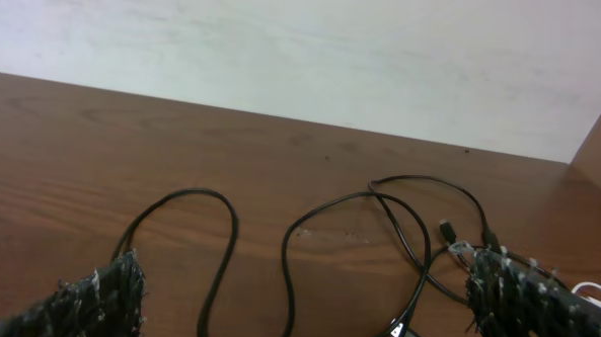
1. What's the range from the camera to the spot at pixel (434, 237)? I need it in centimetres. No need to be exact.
39
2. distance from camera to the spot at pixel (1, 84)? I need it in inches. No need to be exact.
21
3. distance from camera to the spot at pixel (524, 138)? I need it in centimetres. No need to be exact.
62
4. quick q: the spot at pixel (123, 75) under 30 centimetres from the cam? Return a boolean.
false
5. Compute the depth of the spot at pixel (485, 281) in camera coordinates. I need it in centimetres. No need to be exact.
8
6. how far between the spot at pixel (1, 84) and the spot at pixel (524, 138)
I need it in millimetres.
930
